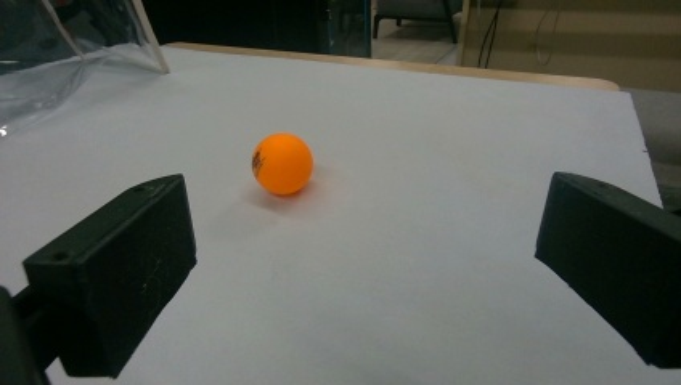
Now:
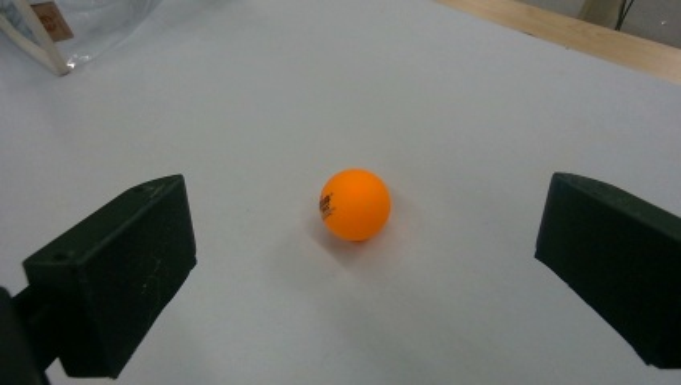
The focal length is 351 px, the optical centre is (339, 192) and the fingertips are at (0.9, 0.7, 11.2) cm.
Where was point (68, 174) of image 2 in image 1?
out of view
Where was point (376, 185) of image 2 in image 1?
[298, 142]
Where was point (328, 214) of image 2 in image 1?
[260, 165]
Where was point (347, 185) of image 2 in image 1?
[273, 142]
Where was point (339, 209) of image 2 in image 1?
[268, 158]
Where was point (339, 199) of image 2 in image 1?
[267, 151]
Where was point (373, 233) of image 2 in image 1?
[302, 185]
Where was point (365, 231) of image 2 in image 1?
[294, 181]
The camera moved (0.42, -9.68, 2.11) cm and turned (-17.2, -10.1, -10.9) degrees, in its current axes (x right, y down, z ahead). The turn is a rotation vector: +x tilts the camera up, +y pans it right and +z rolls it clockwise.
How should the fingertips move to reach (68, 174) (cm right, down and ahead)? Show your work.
In image 1: out of view, so can't triangulate
Depth ~ 25.0 cm
Right of the camera ~ -19.6 cm
Down from the camera ~ -1.3 cm
From the fingertips = (right, down, depth) - fingertips = (-19.6, -1.3, 25.0) - (0.9, 0.7, 11.2) = (-20.5, -2.0, 13.8) cm
Between the fingers? no
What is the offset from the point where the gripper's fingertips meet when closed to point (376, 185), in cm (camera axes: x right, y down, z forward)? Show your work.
In image 1: (298, 142)
Lens distortion: small
Without the rotation = (298, 142) rotated by (17.2, 10.1, 10.9) degrees = (381, 25)
Disparity in y = 25 - 185 = -160 px
Pixels from centre = 25 - 192 = -167 px
Depth = (focal length * move down - pixels from centre * move ahead) / disparity = (351 * (-9.68) - (-167) * 2.11) / (-160) = (-3397.68 - (-352.37)) / (-160) = -3045.31 / (-160) = 19.0 cm
Right of the camera = (x - centre x) * depth / focal length = (376 - 339) * 19.0 / 351 = 2.0 cm
Down from the camera = (y - centre y) * depth / focal length = (185 - 192) * 19.0 / 351 = -0.4 cm
From the fingertips = (right, down, depth) - fingertips = (2.0, -0.4, 19.0) - (0.9, 0.7, 11.2) = (1.1, -1.1, 7.8) cm
Between the fingers? no
